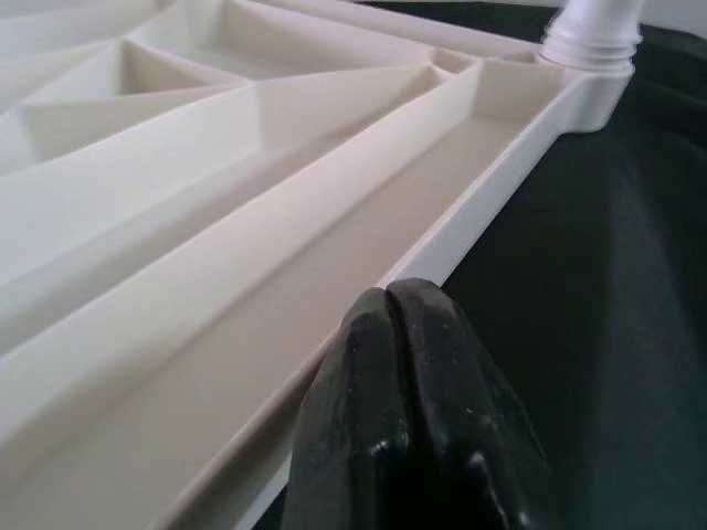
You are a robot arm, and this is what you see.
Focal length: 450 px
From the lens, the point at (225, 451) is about 7.4 centimetres away.
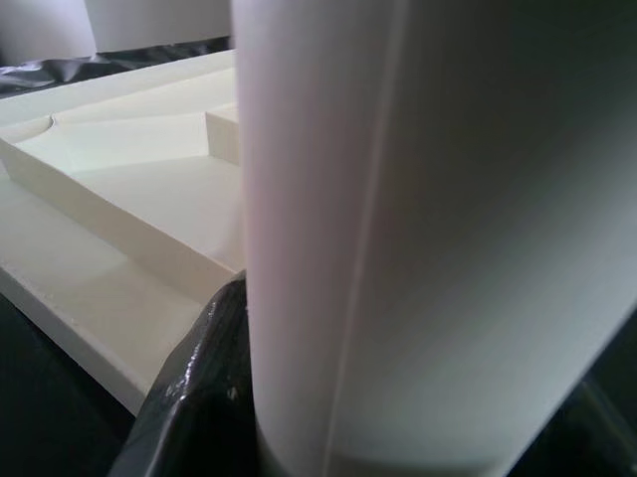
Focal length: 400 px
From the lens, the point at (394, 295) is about 4.9 centimetres away.
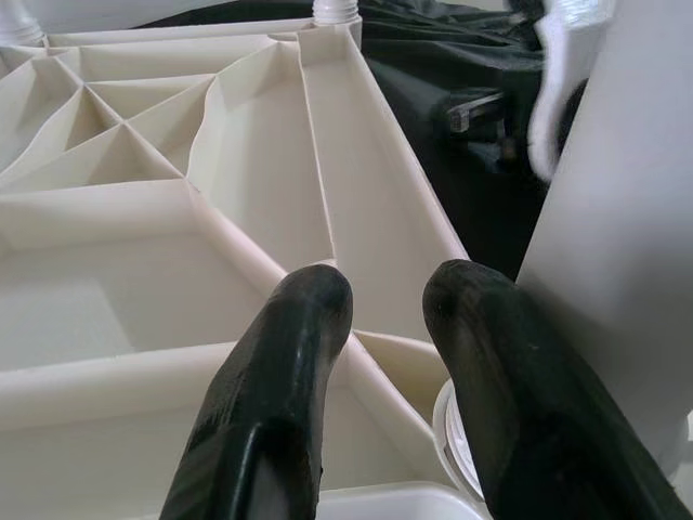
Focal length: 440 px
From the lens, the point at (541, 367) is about 6.3 centimetres away.
